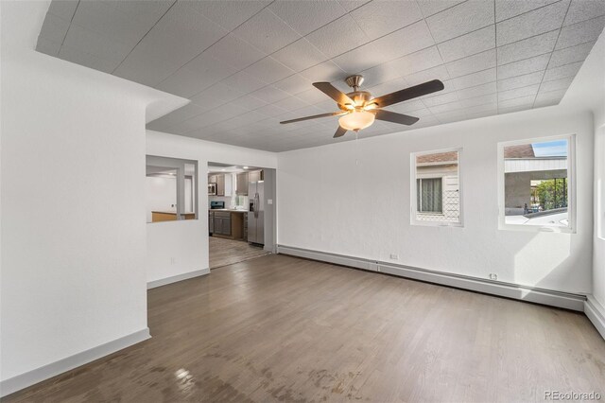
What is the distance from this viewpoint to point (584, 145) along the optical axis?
10.1ft

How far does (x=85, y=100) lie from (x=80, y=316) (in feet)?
6.31

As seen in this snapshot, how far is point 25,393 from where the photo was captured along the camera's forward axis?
192 cm

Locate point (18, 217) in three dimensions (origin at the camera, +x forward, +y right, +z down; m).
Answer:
(2.00, -2.21, 0.12)

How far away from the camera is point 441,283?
4.07m

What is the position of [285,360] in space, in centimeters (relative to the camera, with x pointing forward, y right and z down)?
(226, -15, 140)

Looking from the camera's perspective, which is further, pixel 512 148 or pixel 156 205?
pixel 156 205

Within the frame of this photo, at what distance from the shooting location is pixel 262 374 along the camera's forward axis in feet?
6.86

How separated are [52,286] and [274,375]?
1.98 m

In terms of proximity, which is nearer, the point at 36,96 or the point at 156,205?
the point at 36,96

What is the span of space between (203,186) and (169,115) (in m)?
1.64

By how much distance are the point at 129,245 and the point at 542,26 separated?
375 cm

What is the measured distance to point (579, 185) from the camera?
123 inches

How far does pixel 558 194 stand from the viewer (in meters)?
3.41

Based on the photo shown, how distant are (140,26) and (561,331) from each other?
461 cm

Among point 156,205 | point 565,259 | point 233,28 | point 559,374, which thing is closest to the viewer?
point 233,28

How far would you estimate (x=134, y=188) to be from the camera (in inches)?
103

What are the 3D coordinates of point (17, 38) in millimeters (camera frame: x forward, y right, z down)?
(1680, -1864, -1067)

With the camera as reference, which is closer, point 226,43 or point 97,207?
point 226,43

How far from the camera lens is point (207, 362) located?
7.34 ft

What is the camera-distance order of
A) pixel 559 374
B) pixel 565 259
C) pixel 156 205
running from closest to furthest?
pixel 559 374, pixel 565 259, pixel 156 205

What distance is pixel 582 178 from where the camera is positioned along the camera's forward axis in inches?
122

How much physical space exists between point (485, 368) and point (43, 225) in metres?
3.85
